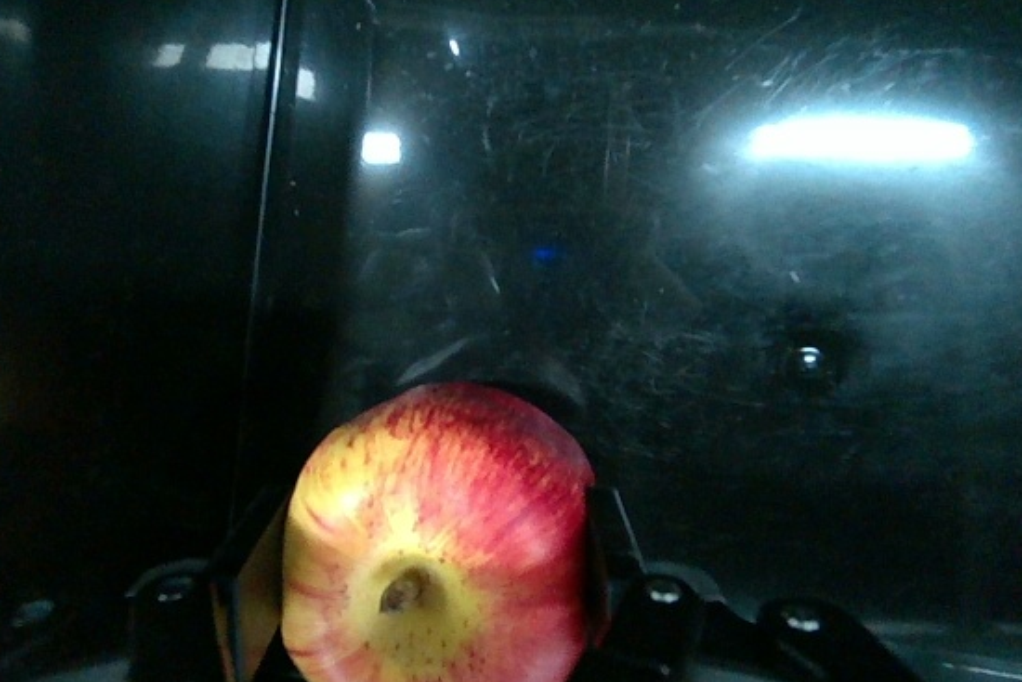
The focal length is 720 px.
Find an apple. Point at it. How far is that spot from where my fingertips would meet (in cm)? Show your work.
Where the fingertips would meet: at (438, 551), depth ≈ 16.4 cm
Apple: at (435, 552), depth ≈ 13.2 cm
Ahead = object depth − fingertip depth = 13.2 − 16.4 = -3.2 cm
Right of the fingertips ≈ 0.2 cm
Down from the fingertips ≈ -1.2 cm
Total distance = √(ahead² + right² + down²) = √((-3.2)² + 0.2² + (-1.2)²) = 3.4 cm
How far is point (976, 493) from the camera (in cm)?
17.8
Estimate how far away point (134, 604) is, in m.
0.112
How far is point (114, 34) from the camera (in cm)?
13.3
